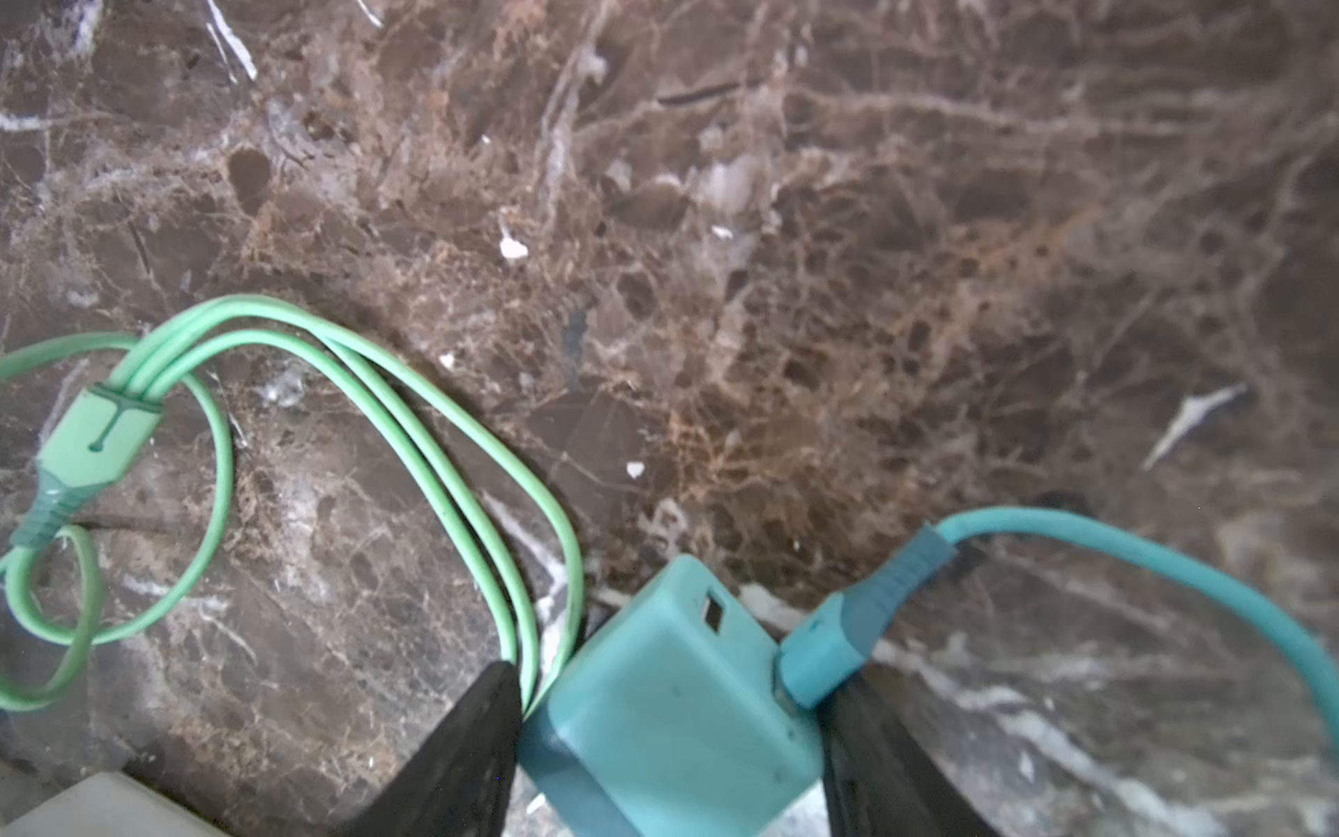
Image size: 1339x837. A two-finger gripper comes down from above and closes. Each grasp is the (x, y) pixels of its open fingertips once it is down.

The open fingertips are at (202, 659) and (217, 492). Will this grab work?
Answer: No

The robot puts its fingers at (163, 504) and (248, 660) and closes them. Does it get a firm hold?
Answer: Yes

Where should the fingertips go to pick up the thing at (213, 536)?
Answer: [[176, 541], [248, 594]]

